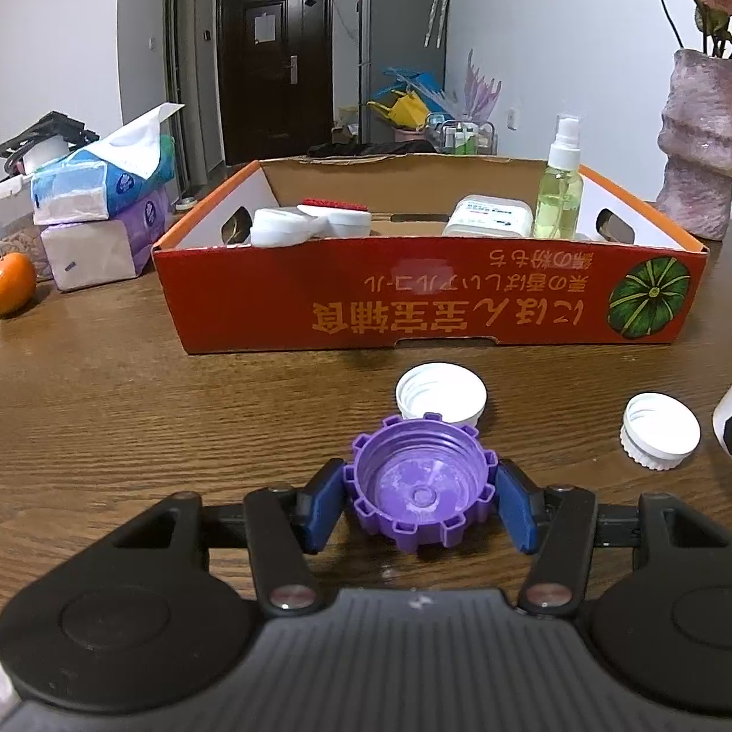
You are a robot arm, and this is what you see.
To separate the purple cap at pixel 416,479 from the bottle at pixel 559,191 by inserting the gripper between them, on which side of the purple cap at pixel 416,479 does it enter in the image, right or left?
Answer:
right
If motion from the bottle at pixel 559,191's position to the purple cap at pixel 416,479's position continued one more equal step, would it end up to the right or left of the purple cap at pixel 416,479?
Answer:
left
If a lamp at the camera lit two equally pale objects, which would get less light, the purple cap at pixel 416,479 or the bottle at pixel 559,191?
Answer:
the bottle
